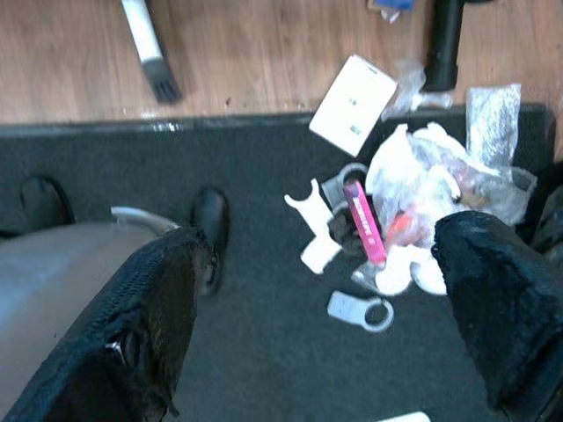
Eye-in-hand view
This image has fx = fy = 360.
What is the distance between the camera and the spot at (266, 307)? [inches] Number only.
28.0

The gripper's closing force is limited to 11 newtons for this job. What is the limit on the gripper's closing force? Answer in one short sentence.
The closing force is limited to 11 newtons.

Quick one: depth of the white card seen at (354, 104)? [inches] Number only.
24.8

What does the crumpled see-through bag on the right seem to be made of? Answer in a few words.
Thin clear plastic

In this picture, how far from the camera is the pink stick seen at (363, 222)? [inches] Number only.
23.9

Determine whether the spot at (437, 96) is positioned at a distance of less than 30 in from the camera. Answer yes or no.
yes

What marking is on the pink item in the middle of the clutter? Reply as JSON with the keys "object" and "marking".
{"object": "pink item", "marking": "pale lettering along its length"}

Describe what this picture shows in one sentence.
Two dark gripper fingers reach over a dark mat on a wooden surface, where a pink item, crumpled clear plastic, a white card and several small pale parts are lying.

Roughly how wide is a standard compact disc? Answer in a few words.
About 12 centimetres

